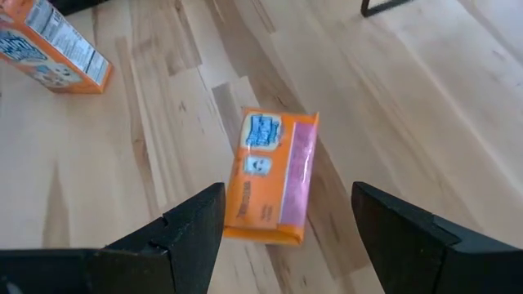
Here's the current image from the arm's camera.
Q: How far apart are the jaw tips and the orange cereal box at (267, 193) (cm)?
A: 2.2 centimeters
